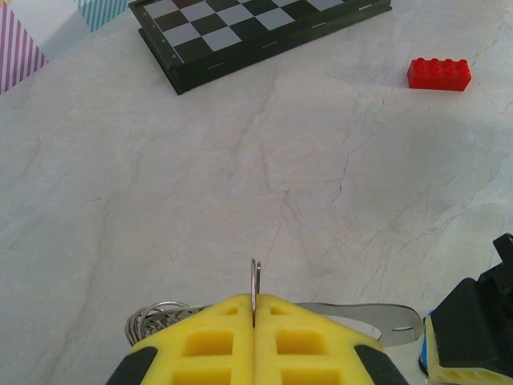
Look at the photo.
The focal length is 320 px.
Question: Planning a pinch grasp on the red brick: how wide is it?
[A] 4 centimeters [B] 17 centimeters [C] 37 centimeters [D] 8 centimeters
Answer: [A] 4 centimeters

Question: How far away from the viewer does the folded chequered board sit?
[A] 80 centimeters [B] 41 centimeters [C] 158 centimeters [D] 311 centimeters
Answer: [B] 41 centimeters

